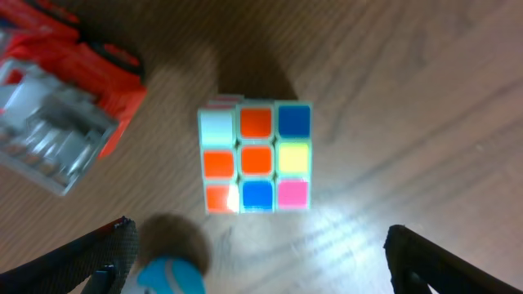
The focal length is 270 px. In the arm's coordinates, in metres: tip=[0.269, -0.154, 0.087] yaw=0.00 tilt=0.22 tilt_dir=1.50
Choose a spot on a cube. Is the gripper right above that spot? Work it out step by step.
Cube: pixel (255, 158)
Where the gripper would land: (257, 196)
Error right in the image ≈ -0.002 m
Error up in the image ≈ 0.021 m
Image right, in the arm's axes = (cos(yaw), sin(yaw)) = (cos(0.00), sin(0.00)) = (1.000, 0.000)
Image up, in the arm's axes = (-sin(yaw), cos(yaw)) = (0.000, 1.000)
Move = error right · image right + error up · image up = -0.002 · (1.000, 0.000) + 0.021 · (0.000, 1.000) = (-0.002, 0.021) m
New position = tip + move = (0.269, -0.154) + (-0.002, 0.021) = (0.267, -0.133) m
Length of the move = √((-0.002)² + 0.021²) = 0.021 m
Lined up (within 0.02 m)? 0.021 ≥ 0.02, so no
